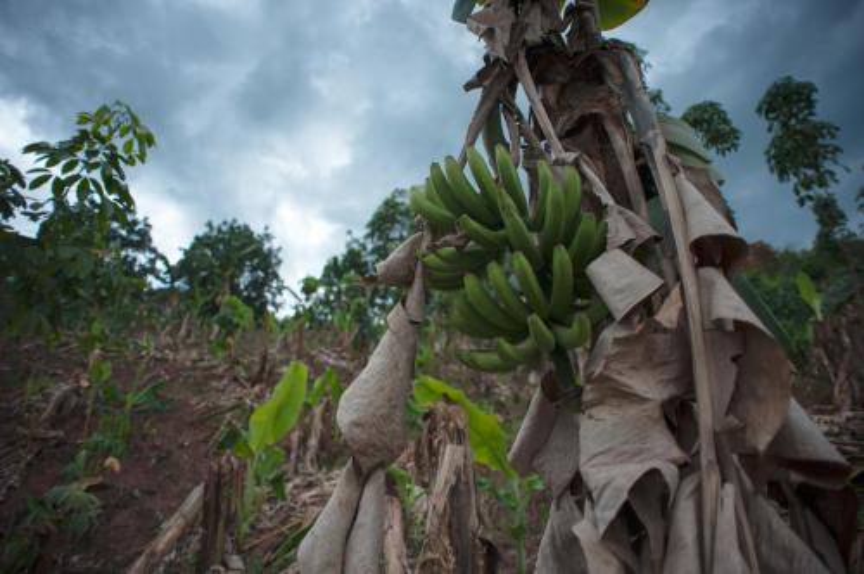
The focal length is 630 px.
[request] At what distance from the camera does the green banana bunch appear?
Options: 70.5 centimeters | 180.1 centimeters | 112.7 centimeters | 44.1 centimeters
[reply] 112.7 centimeters
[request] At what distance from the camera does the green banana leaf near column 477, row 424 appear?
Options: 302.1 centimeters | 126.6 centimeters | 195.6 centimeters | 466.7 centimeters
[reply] 195.6 centimeters
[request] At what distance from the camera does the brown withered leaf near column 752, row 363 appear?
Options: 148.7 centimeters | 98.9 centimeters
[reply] 98.9 centimeters
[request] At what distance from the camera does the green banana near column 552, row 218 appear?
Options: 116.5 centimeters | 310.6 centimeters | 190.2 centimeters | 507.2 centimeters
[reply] 116.5 centimeters
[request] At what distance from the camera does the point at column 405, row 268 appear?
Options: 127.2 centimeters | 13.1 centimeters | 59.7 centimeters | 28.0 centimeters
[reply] 127.2 centimeters
